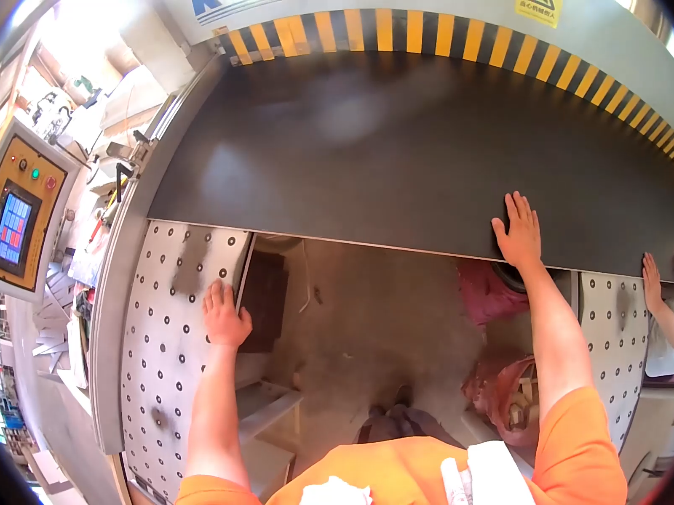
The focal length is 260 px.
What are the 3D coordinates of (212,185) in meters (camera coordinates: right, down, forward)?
(-0.339, -0.180, 0.628)

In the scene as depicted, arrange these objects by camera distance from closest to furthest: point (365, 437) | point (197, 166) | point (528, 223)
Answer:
point (528, 223)
point (365, 437)
point (197, 166)

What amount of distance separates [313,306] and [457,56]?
55.27 inches

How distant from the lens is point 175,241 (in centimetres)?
60.8

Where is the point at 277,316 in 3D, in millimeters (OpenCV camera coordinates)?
(-361, 386, 1503)

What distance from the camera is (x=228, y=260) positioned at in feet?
1.833

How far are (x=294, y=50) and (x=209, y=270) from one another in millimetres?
833

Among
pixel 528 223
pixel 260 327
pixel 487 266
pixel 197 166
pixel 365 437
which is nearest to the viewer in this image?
pixel 528 223

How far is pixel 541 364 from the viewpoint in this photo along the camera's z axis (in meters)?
0.259

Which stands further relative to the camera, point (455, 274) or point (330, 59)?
point (455, 274)

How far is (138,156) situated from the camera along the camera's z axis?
1.866 ft

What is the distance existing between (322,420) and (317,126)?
147.8 cm

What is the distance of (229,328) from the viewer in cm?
47.7

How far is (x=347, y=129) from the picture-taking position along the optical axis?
71.6cm

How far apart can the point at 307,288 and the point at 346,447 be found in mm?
1173

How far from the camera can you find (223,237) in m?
0.580

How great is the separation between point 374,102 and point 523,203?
1.840 feet

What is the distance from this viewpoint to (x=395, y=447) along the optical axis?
312 millimetres

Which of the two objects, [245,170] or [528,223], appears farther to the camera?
[245,170]

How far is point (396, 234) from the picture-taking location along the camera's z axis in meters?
0.547

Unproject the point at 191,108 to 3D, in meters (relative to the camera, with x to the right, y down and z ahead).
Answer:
(-0.552, -0.533, 0.742)

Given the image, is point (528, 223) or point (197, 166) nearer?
point (528, 223)

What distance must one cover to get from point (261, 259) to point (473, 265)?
121.2cm
